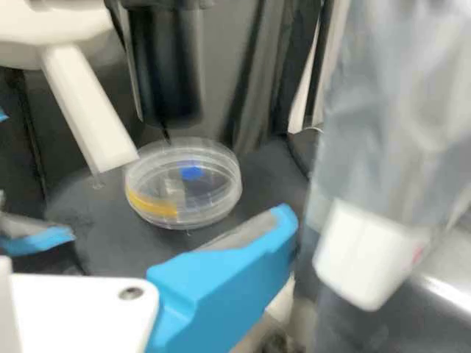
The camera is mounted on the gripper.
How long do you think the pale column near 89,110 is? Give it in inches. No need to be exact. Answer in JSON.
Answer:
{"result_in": 6}
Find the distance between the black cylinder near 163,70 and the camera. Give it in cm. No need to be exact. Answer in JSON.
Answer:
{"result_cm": 19}
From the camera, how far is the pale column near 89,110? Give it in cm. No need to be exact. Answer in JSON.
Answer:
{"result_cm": 33}
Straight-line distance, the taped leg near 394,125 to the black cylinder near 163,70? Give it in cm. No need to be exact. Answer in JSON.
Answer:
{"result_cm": 15}
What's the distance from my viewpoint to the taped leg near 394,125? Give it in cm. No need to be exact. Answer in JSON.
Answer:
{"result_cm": 8}
